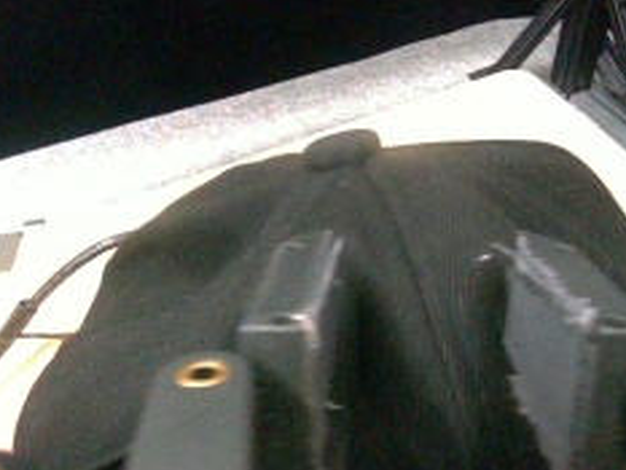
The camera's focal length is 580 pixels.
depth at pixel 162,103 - 1.333 metres
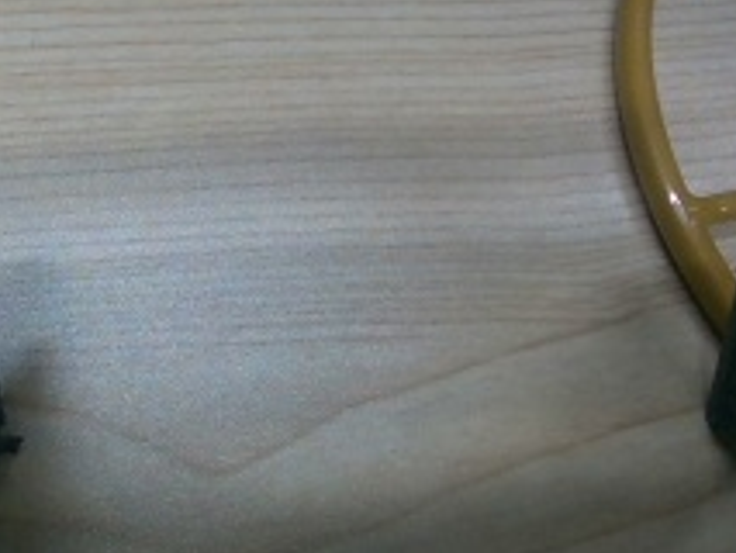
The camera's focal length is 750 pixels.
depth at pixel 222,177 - 0.130 metres
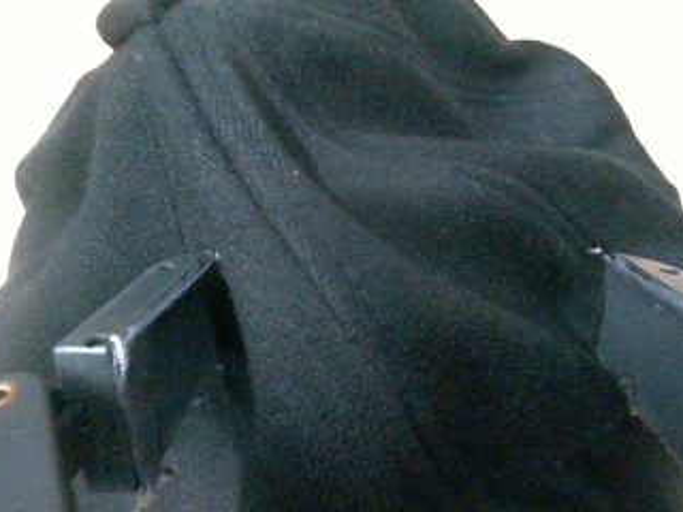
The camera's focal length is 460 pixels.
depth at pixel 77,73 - 0.241 metres
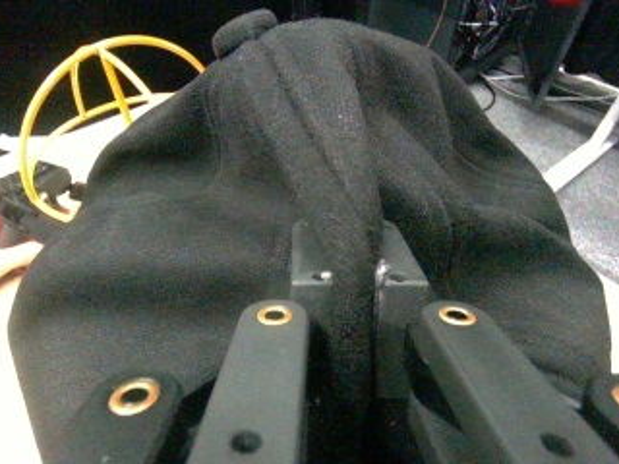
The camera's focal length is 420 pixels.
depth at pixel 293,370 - 0.062 metres
